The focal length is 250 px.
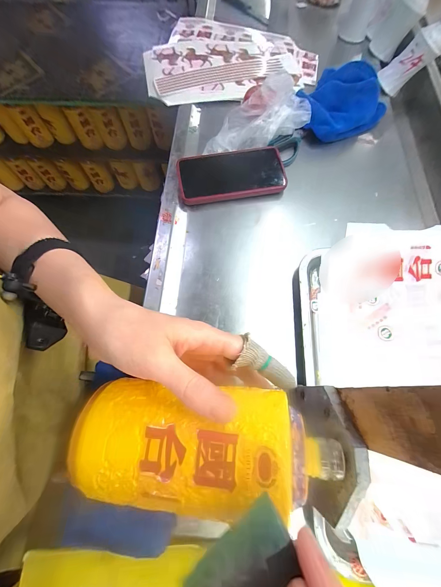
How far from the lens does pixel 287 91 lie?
1.381 ft

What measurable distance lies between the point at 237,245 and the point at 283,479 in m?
0.286

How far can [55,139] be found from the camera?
961 millimetres

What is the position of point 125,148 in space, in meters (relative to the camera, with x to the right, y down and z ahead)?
(-0.364, -0.556, 0.974)

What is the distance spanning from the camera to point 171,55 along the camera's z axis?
0.534 m

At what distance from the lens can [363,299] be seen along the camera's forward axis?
34.0cm

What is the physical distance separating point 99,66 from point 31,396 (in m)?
1.106

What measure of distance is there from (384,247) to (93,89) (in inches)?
39.14

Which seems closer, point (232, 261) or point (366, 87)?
point (232, 261)

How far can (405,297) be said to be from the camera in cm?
34.0

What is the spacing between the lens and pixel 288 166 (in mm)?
443

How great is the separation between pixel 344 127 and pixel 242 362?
1.578 ft

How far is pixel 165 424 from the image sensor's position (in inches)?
6.79

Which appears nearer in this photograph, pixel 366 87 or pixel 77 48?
pixel 366 87

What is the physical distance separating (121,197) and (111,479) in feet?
4.039

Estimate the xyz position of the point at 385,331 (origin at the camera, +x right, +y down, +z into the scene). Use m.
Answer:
(0.212, 0.049, 0.326)

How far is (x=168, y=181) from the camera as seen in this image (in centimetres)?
41.2

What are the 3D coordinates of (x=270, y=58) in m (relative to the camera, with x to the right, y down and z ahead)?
(0.106, -0.502, 0.541)

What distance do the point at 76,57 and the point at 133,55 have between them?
0.241 meters

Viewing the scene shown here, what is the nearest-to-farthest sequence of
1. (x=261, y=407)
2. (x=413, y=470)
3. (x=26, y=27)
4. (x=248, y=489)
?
(x=248, y=489)
(x=261, y=407)
(x=413, y=470)
(x=26, y=27)

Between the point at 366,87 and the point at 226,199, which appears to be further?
the point at 366,87

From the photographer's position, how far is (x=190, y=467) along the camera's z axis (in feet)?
0.519

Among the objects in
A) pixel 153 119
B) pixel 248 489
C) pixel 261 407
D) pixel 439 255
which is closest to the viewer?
pixel 248 489
